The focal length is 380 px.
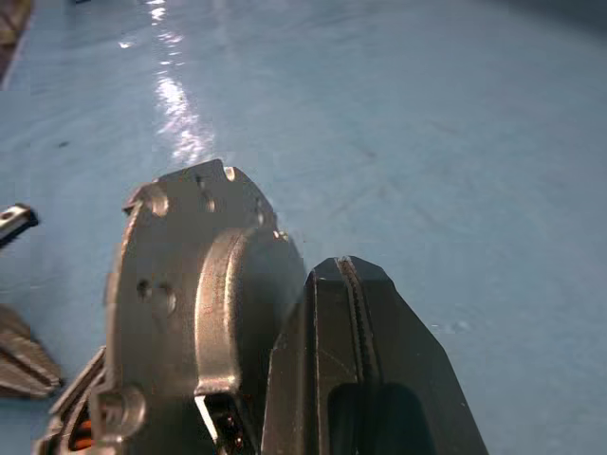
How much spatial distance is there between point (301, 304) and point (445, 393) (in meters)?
0.030

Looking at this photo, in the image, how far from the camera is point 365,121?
30.7 centimetres

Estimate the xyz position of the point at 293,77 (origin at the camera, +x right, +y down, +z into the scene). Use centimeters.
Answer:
(-0.3, -14.8, 36.8)

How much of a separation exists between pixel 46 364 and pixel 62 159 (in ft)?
0.642

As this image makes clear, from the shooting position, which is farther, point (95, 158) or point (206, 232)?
point (95, 158)

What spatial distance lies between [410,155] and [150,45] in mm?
362

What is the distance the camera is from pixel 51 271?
0.220 metres

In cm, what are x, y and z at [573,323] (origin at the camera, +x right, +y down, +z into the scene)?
(13.8, 4.9, 18.2)

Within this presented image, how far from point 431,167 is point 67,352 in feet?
0.820

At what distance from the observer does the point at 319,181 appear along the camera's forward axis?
263 mm

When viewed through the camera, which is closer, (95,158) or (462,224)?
(462,224)

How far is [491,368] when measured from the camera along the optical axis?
0.558 feet

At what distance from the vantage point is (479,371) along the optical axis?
0.557 feet

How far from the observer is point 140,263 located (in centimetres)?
7.0

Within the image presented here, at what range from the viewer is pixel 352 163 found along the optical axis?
274 mm

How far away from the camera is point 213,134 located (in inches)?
12.26

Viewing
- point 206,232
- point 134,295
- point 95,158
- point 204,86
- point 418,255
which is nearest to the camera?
point 134,295

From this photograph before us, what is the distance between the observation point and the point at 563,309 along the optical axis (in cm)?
18.7

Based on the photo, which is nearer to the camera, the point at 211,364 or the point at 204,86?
the point at 211,364

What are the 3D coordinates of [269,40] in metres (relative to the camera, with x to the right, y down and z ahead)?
(-0.031, -0.219, 0.434)

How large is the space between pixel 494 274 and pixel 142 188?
0.635 ft

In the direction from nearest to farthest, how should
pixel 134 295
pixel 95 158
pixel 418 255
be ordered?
pixel 134 295
pixel 418 255
pixel 95 158
